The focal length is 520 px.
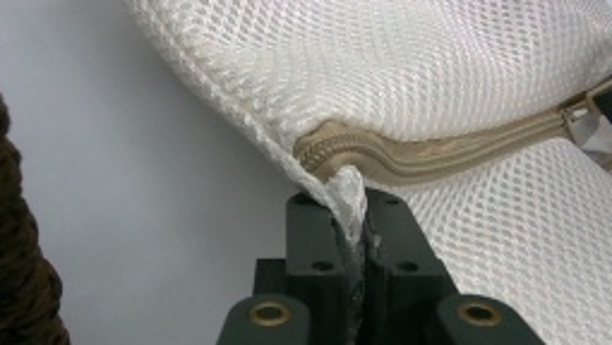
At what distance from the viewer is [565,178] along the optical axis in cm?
17.1

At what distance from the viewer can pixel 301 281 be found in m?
0.078

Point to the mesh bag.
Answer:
(368, 17)

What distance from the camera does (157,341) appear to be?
145 millimetres

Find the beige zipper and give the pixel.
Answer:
(440, 149)

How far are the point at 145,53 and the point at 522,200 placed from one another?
0.575 ft

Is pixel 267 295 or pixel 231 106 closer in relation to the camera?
pixel 267 295

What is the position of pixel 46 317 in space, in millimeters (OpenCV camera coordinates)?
(-43, 24, 84)

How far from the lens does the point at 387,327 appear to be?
0.078 m

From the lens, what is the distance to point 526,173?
16.6 centimetres

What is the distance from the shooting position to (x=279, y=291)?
0.085 m

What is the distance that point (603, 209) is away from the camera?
17.4 centimetres

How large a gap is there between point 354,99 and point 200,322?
0.273ft

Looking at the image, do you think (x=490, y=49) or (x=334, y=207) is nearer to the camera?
(x=334, y=207)

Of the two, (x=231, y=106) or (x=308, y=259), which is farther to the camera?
(x=231, y=106)

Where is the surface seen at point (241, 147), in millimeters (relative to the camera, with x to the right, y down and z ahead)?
(-27, -10, 216)

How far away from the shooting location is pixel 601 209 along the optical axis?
6.83 inches

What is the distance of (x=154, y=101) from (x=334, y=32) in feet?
0.325

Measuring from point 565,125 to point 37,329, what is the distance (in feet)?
0.564
